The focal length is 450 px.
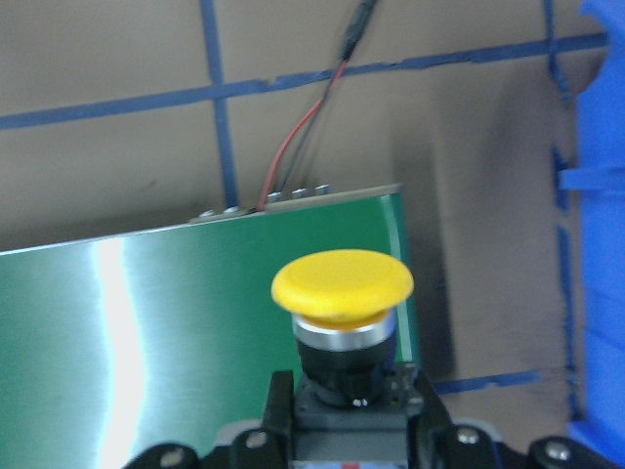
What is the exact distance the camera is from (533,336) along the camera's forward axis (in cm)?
34.5

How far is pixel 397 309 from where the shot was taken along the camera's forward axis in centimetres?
27.1

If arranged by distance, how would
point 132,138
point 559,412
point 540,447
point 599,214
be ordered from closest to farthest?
1. point 540,447
2. point 599,214
3. point 132,138
4. point 559,412

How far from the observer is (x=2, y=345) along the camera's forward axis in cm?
27.4

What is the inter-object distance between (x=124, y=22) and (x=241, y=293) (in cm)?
21.2

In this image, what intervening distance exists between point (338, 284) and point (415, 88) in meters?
0.23

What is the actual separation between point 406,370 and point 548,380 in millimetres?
261

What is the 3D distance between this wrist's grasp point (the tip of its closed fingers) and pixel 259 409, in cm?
13.5

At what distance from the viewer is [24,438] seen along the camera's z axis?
0.28 m

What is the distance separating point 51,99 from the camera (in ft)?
1.07

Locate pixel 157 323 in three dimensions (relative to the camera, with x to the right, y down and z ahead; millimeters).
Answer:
(-94, 54, 272)

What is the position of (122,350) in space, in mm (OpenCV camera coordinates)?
(-116, 70, 274)

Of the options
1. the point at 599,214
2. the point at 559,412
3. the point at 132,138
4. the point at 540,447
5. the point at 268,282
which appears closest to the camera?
the point at 540,447

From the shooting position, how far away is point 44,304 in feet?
0.89

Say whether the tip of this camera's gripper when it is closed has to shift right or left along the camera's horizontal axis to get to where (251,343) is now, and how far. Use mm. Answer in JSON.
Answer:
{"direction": "left", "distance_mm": 50}

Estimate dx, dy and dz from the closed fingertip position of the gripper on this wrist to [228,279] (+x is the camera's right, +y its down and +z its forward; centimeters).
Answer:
(-6.3, -3.1, 11.0)

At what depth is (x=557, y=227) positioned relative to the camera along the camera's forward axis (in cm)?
33.5

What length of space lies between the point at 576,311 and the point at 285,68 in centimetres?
28.1

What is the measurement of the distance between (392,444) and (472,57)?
0.28 meters

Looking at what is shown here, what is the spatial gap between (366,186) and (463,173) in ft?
0.23

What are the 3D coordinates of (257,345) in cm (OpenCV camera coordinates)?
(-3.4, 6.7, 27.4)

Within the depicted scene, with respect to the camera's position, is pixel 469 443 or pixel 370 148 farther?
pixel 370 148

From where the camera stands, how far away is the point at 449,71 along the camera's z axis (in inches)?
12.72

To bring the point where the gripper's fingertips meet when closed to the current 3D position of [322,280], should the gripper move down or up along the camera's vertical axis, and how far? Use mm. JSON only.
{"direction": "up", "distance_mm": 44}

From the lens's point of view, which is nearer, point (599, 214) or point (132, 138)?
point (599, 214)

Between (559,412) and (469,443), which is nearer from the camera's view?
(469,443)

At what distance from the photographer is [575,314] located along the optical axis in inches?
13.45
